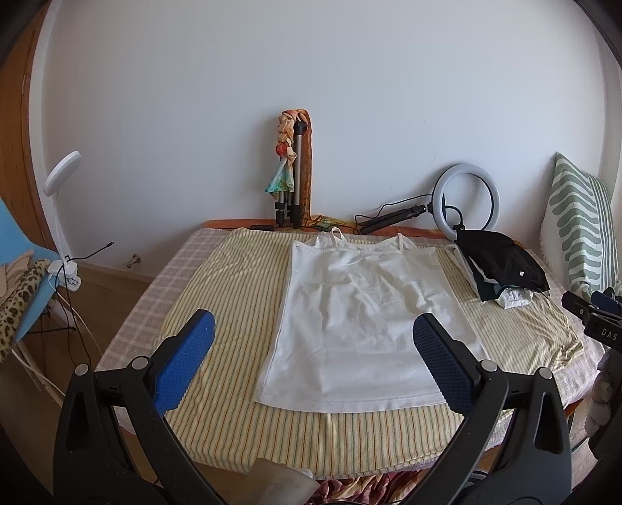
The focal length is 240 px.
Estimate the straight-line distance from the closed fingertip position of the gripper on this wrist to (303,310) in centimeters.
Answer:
29.3

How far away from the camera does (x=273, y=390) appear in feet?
0.91

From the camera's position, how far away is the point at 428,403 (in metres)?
0.25

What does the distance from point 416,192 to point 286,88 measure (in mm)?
481

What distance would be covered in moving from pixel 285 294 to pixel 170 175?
59.7 cm

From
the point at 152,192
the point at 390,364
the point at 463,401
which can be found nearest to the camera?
the point at 463,401

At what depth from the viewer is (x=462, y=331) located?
356 mm

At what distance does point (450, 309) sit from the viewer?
0.41m

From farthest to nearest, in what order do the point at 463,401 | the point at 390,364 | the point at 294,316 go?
the point at 294,316
the point at 390,364
the point at 463,401

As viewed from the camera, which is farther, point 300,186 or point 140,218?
point 140,218

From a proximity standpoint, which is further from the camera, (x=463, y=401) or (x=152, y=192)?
(x=152, y=192)

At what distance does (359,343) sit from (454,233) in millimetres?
492

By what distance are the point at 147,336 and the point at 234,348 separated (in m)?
0.18

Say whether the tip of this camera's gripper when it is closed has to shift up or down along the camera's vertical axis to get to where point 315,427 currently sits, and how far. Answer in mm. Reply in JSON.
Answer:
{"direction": "down", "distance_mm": 197}

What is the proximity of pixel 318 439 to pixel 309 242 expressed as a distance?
460mm

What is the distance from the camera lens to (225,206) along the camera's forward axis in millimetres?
738

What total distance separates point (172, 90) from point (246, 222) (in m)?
0.51

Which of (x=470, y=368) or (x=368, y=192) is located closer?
(x=470, y=368)

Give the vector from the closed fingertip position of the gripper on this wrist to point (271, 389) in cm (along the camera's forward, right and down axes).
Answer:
(14.7, -5.3, 16.1)

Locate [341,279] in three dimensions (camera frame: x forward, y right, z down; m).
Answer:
(0.475, 0.060, 0.071)

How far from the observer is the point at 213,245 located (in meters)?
0.61

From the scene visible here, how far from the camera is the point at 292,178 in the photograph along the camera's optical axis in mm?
617

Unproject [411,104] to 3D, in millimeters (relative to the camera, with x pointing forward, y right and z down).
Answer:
(532, 275, -385)

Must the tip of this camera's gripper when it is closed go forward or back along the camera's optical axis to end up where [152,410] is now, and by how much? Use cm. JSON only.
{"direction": "back", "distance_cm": 8.7}

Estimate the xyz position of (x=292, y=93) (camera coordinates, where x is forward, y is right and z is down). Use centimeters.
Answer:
(54.6, -4.9, -40.4)

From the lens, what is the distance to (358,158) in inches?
24.89

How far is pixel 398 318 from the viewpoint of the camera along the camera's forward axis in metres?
0.40
